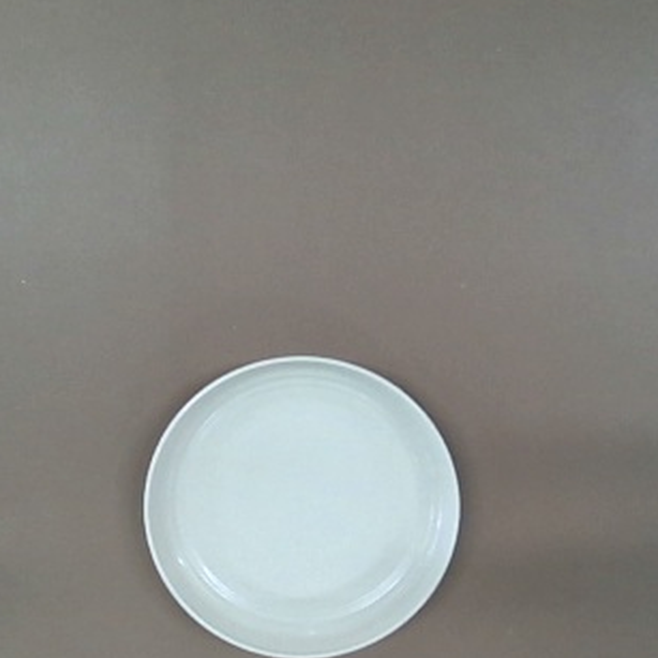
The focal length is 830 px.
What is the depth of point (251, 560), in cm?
54.9
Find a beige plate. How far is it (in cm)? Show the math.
Location: (301, 509)
Edge pixels: (144, 507), (461, 507)
Apparent size = 461 - 144 = 317 px
True size ~ 20.0 cm
Depth = focal length * true size / apparent size = 830 * 20.0 / 317 = 52.4 cm
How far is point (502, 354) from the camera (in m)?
0.53
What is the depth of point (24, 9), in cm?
47.9
